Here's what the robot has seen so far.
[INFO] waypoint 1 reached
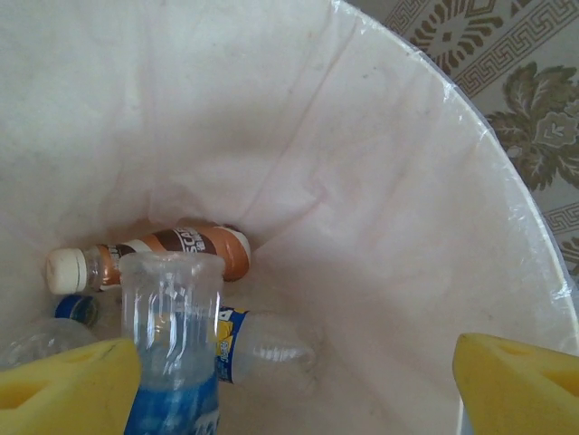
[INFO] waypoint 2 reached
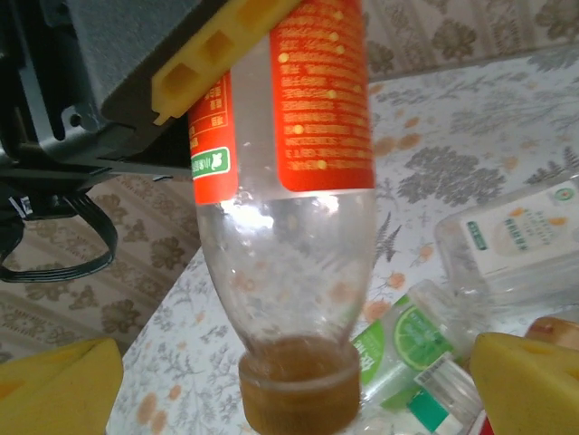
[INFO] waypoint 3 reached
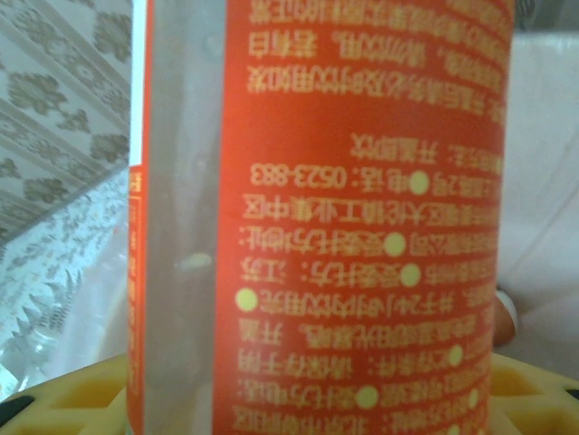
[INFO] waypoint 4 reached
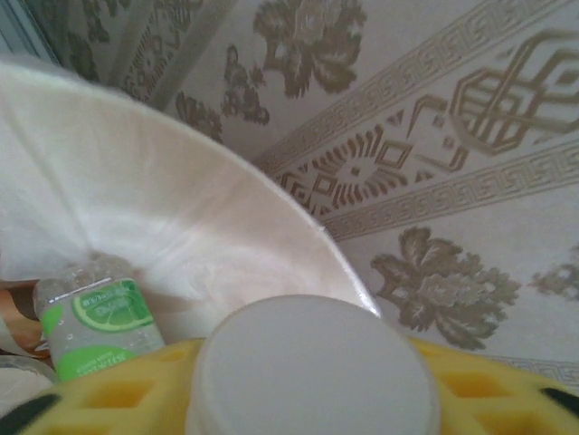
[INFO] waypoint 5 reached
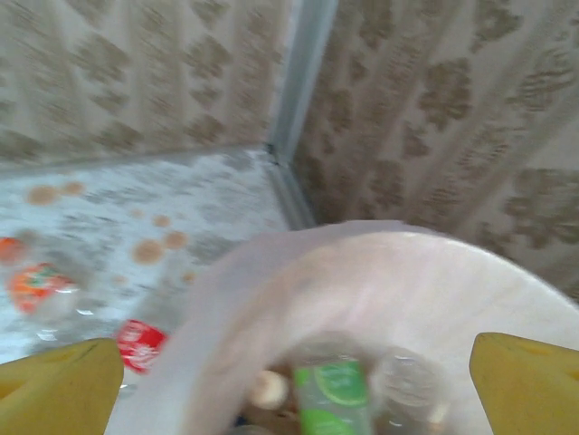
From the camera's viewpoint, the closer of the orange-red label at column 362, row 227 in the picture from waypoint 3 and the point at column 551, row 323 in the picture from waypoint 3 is the orange-red label at column 362, row 227 in the picture from waypoint 3.
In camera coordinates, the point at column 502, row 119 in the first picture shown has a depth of 18.2 cm.
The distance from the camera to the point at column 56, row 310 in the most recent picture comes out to 42.3 cm.
